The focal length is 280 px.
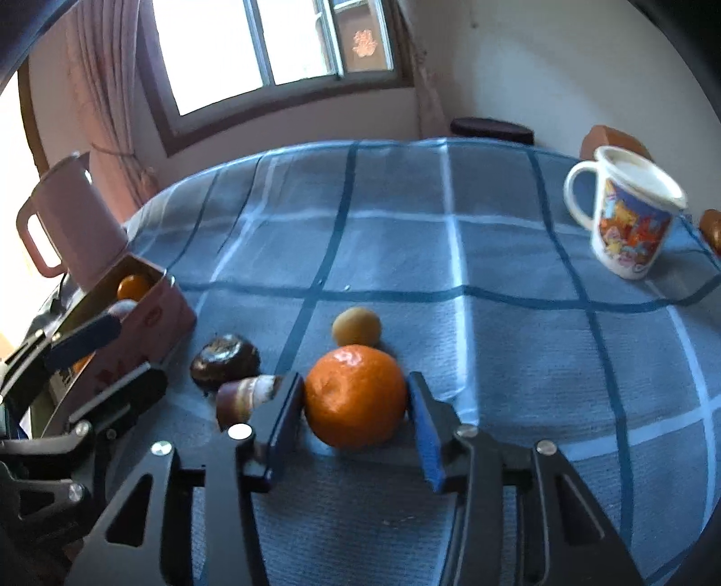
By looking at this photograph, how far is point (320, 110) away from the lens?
1.254 m

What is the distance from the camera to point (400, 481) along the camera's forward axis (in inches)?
4.07

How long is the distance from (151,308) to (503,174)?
33.8cm

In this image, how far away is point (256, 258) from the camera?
0.786ft

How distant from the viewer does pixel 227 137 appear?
98.6cm

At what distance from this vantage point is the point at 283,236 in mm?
256

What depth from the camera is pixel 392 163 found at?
26.6 centimetres

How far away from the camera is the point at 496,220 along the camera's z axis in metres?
0.224

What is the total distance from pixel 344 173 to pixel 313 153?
5.7 cm

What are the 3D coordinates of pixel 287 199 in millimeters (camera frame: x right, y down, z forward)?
(-72, -122, 287)

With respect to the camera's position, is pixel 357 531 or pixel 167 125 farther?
pixel 167 125

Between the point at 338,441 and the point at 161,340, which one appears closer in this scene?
the point at 338,441

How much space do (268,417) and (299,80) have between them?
1.677 meters

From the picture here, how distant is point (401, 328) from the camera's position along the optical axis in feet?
0.537

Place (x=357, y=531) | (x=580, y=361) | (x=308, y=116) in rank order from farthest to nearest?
(x=308, y=116) → (x=580, y=361) → (x=357, y=531)

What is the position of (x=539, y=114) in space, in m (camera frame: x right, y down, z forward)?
(1.441, -1.491, 1.347)

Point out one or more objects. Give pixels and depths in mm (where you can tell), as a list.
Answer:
- pink kettle (76, 216)
- blue checked tablecloth (450, 252): 201 mm
- small yellow fruit (355, 326): 149 mm
- white picture mug (631, 221)
- orange (355, 395): 99 mm
- dark brown fruit (223, 360): 136 mm

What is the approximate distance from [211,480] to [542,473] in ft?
0.288
